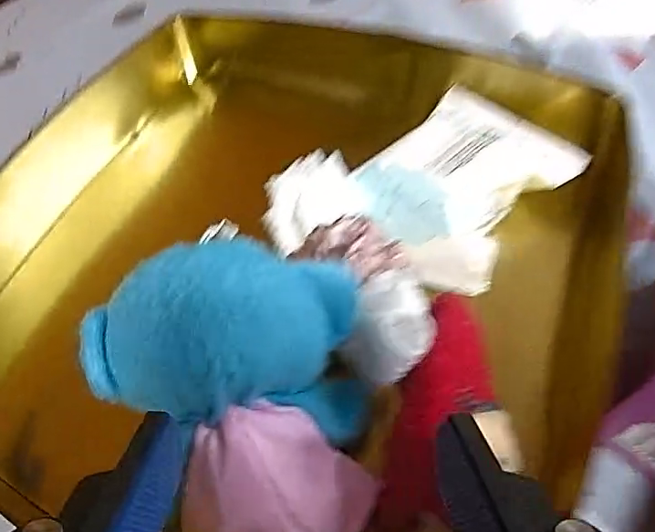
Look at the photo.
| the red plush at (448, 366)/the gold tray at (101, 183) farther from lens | gold tray |
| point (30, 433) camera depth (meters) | 0.217 |
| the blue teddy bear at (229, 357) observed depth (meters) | 0.164 |
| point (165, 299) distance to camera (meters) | 0.167 |
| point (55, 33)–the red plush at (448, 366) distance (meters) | 0.468 |
